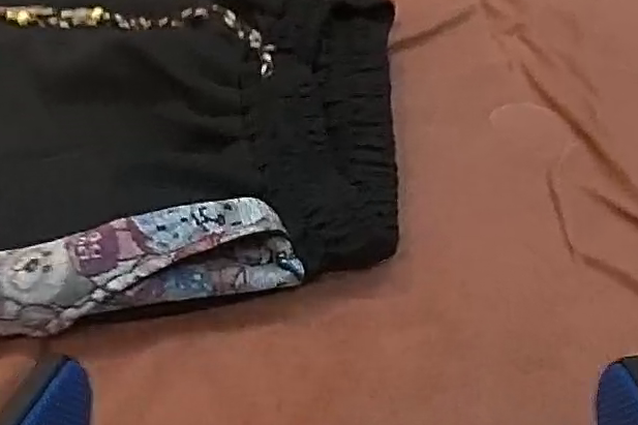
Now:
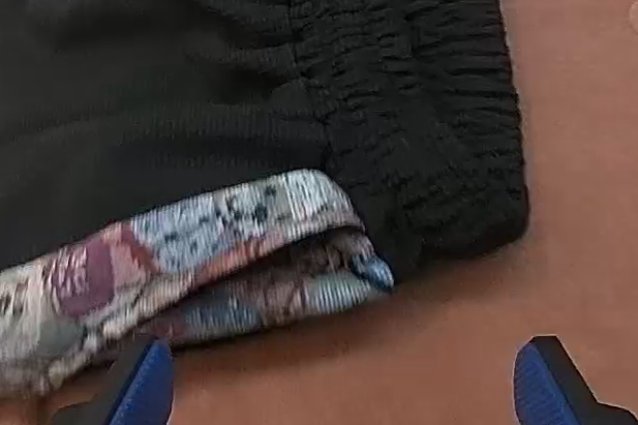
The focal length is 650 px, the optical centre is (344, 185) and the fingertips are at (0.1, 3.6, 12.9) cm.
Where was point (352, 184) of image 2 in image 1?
[280, 209]
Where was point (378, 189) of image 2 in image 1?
[297, 215]
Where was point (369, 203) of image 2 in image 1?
[290, 222]
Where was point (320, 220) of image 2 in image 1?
[260, 226]
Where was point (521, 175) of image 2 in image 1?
[395, 217]
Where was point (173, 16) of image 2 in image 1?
[149, 84]
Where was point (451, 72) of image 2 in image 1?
[351, 147]
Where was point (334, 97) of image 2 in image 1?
[269, 154]
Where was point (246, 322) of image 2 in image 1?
[206, 290]
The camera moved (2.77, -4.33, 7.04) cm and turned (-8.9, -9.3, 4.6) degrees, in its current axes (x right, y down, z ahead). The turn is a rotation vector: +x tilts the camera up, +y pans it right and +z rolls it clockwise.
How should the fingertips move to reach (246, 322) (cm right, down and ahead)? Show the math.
Match in image 1: (206, 290)
Lens distortion: small
Corrected for the turn = (206, 290) rotated by (8.9, 9.3, -4.6) degrees = (319, 193)
Disparity in y = 193 - 322 = -129 px
Pixels from centre = 193 - 185 = 8 px
Depth = (focal length * move down - pixels from centre * move ahead) / disparity = (650 * (-4.33) - 8 * 7.04) / (-129) = (-2814.5 - 56.32) / (-129) = -2870.82 / (-129) = 22.3 cm
Right of the camera = (x - centre x) * depth / focal length = (246 - 344) * 22.3 / 650 = -3.4 cm
Down from the camera = (y - centre y) * depth / focal length = (322 - 185) * 22.3 / 650 = 4.7 cm
Offset = (right, down, depth) - fingertips = (-3.4, 4.7, 22.3) - (0.1, 3.6, 12.9) = (-3.5, 1.1, 9.4) cm
Between the fingers? no
